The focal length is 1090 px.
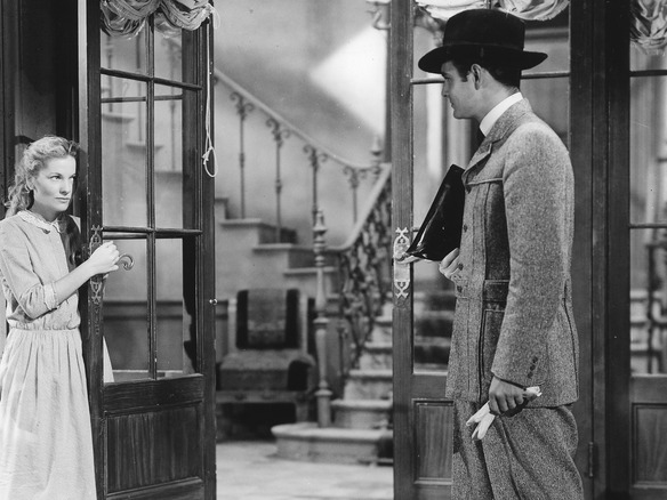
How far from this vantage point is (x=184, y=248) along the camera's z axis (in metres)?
4.28

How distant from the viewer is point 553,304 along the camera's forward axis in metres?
2.46

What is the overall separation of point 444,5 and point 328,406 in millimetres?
3542

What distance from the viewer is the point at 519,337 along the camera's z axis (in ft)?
8.05

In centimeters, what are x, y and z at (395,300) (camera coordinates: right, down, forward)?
(24, 20, 431)

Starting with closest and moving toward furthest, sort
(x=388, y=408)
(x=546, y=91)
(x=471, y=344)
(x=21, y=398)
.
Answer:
(x=471, y=344), (x=21, y=398), (x=388, y=408), (x=546, y=91)

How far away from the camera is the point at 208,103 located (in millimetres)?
4257

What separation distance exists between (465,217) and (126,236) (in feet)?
5.39

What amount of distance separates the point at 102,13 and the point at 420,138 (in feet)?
15.1

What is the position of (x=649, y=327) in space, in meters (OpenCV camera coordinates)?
(2.00, 0.49, 7.03)

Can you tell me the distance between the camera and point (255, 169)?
9192 millimetres

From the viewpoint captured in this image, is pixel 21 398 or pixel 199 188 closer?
pixel 21 398

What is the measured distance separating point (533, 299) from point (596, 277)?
1.89 m

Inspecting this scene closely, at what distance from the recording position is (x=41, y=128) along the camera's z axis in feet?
12.6

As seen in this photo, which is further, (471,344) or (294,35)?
(294,35)

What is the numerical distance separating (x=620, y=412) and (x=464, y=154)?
458 cm

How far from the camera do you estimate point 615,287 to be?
4.33m

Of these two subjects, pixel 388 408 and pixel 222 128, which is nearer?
pixel 388 408

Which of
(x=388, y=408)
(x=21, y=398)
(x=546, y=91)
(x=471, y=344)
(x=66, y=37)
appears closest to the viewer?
(x=471, y=344)

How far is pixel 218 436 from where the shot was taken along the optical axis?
789cm

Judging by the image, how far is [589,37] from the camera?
426cm

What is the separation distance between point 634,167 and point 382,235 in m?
1.87

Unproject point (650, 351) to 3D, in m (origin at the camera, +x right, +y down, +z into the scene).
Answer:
(2.00, 0.64, 6.99)
